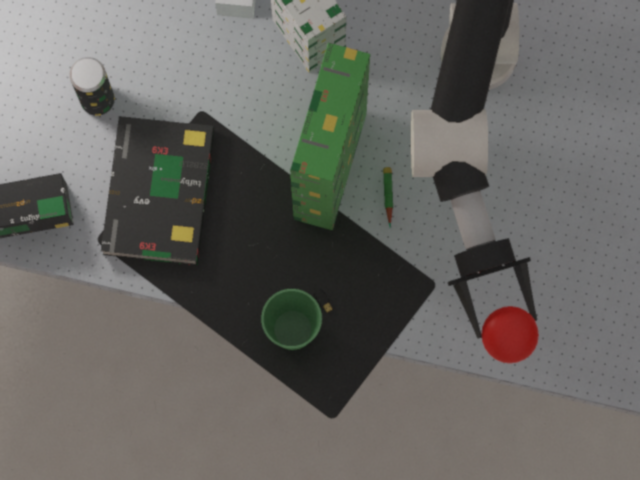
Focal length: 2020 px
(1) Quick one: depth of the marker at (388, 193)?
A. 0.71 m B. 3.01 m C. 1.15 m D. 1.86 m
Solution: B
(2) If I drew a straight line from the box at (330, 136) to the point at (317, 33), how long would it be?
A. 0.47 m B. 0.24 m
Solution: B
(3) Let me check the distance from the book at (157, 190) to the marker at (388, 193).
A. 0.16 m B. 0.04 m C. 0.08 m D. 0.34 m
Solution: D
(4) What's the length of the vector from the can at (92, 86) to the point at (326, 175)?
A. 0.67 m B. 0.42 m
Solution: B
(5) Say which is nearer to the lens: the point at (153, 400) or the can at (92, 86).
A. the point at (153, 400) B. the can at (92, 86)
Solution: B
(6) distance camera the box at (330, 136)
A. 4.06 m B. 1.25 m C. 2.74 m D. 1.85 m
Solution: C
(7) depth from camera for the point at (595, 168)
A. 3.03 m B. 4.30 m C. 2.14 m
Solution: A
